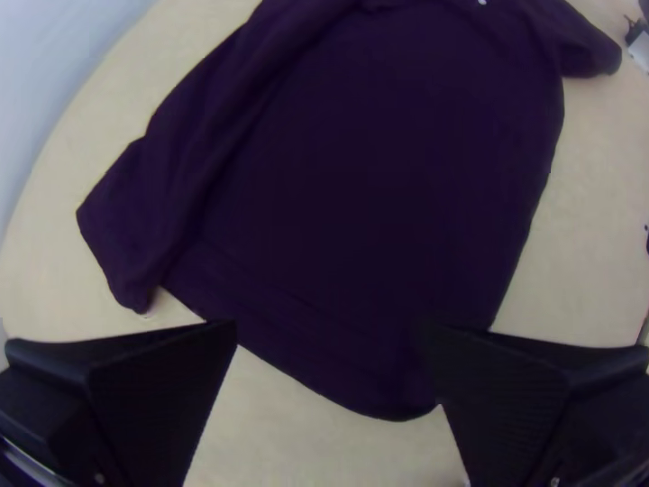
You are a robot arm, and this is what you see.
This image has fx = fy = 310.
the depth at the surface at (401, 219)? The surface at (401, 219) sits about 23.0 centimeters away.
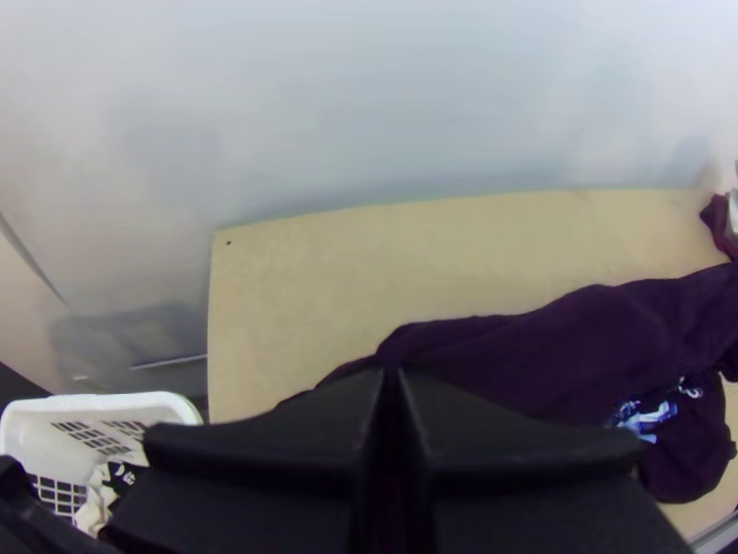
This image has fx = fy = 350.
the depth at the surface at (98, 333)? The surface at (98, 333) sits about 61.1 centimeters away.
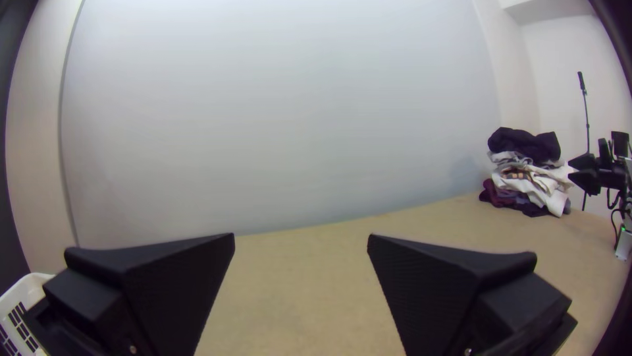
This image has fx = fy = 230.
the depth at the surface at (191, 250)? The surface at (191, 250) sits about 7.3 centimeters away.
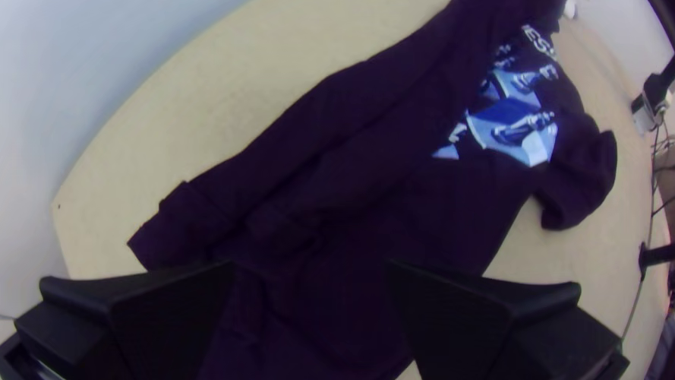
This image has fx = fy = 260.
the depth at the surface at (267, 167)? The surface at (267, 167) sits about 18.4 centimeters away.
